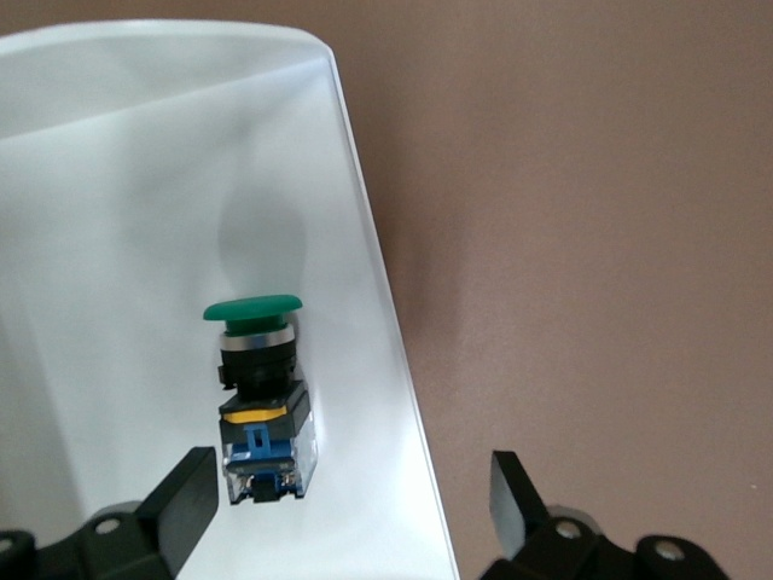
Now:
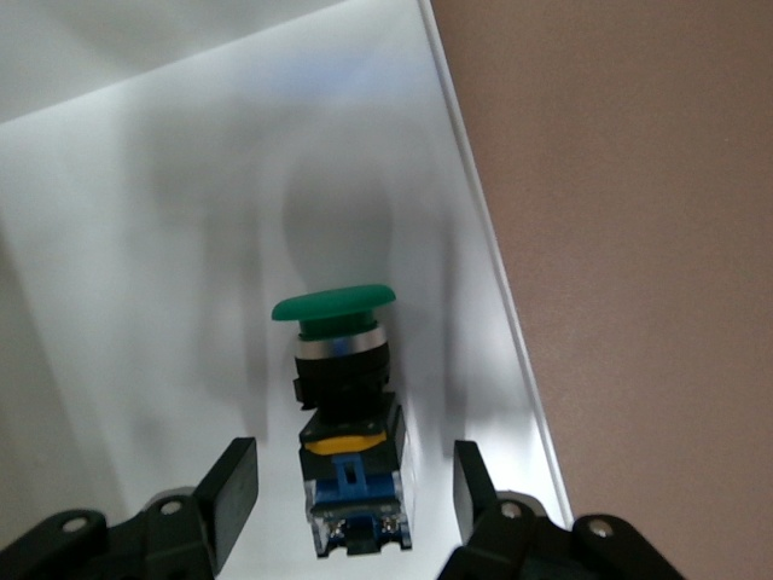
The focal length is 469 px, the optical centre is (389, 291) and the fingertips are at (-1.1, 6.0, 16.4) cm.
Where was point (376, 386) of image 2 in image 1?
[282, 373]
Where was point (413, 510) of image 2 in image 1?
[311, 470]
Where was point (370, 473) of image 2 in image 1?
[273, 438]
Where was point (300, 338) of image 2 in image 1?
[225, 335]
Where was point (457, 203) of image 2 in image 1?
[353, 231]
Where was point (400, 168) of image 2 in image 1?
[311, 200]
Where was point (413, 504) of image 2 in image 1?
[312, 466]
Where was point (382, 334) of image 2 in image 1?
[290, 332]
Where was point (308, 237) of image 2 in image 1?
[238, 250]
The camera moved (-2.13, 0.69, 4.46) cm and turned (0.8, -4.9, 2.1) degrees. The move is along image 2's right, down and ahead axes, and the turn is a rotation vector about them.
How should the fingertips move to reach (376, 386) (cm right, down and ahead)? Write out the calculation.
Match in image 1: (282, 373)
Lens distortion: small
Without the rotation = (282, 373) rotated by (-0.8, 4.9, -2.1) degrees = (326, 382)
Disparity in x = 326 - 376 = -50 px
Pixels from centre = 326 - 389 = -63 px
Depth = (focal length * move right - pixels from centre * move ahead) / disparity = (469 * (-2.13) - (-63) * 4.46) / (-50) = (-998.97 - (-280.98)) / (-50) = -717.99 / (-50) = 14.4 cm
Right of the camera = (x - centre x) * depth / focal length = (376 - 389) * 14.4 / 469 = -0.4 cm
Down from the camera = (y - centre y) * depth / focal length = (386 - 291) * 14.4 / 469 = 2.9 cm
Offset = (right, down, depth) - fingertips = (-0.4, 2.9, 14.4) - (-1.1, 6.0, 16.4) = (0.7, -3.1, -2.0) cm
If I closed now, would that point be between the fingertips? no
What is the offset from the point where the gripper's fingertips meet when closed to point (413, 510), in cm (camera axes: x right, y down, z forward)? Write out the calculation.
Match in image 1: (311, 470)
Lens distortion: small
Without the rotation = (311, 470) rotated by (-0.8, 4.9, -2.1) degrees = (358, 478)
Disparity in x = 358 - 413 = -55 px
Pixels from centre = 358 - 389 = -31 px
Depth = (focal length * move right - pixels from centre * move ahead) / disparity = (469 * (-2.13) - (-31) * 4.46) / (-55) = (-998.97 - (-138.26)) / (-55) = -860.71 / (-55) = 15.6 cm
Right of the camera = (x - centre x) * depth / focal length = (413 - 389) * 15.6 / 469 = 0.8 cm
Down from the camera = (y - centre y) * depth / focal length = (510 - 291) * 15.6 / 469 = 7.3 cm
Offset = (right, down, depth) - fingertips = (0.8, 7.3, 15.6) - (-1.1, 6.0, 16.4) = (1.9, 1.3, -0.8) cm
If I closed now, would that point be between the fingertips? maybe
